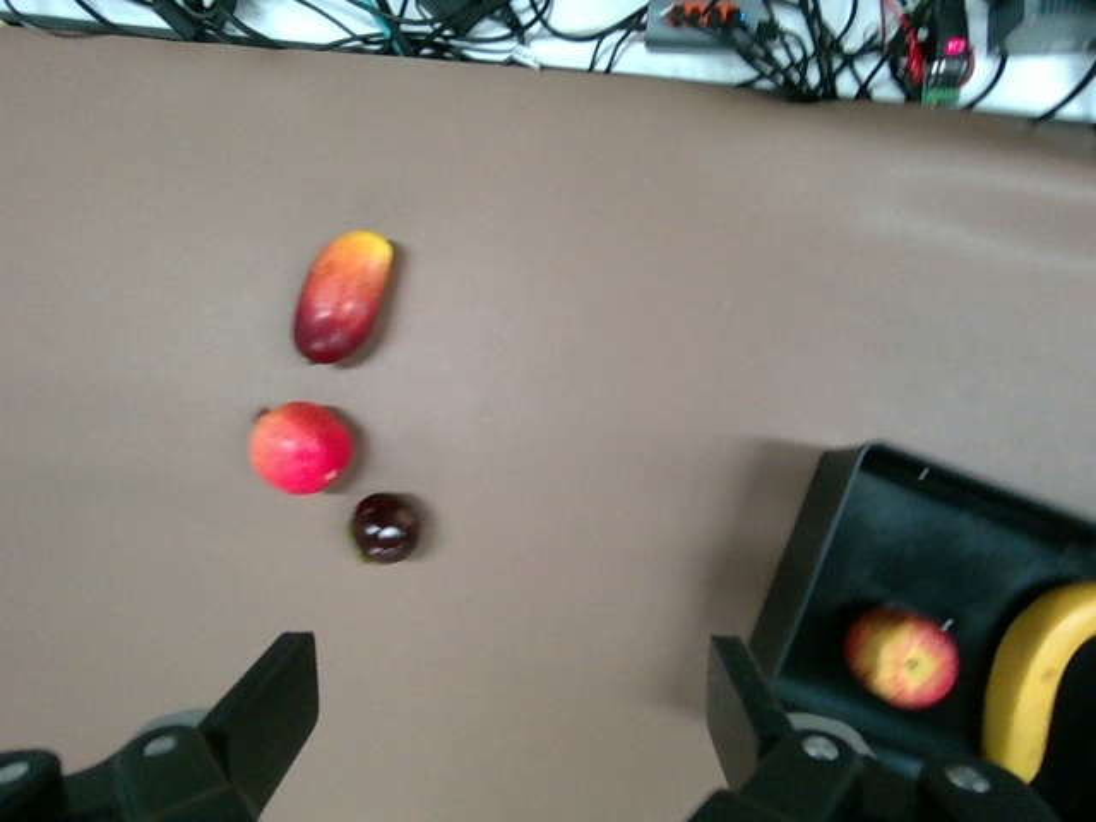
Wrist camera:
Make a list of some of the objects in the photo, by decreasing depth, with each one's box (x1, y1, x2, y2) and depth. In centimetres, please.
- black plastic tray: [750, 444, 1096, 793], 56.8 cm
- dark purple plum: [349, 493, 421, 563], 54.7 cm
- red apple: [250, 401, 354, 495], 53.5 cm
- yellow banana: [983, 582, 1096, 783], 52.3 cm
- red apple: [844, 606, 959, 711], 50.0 cm

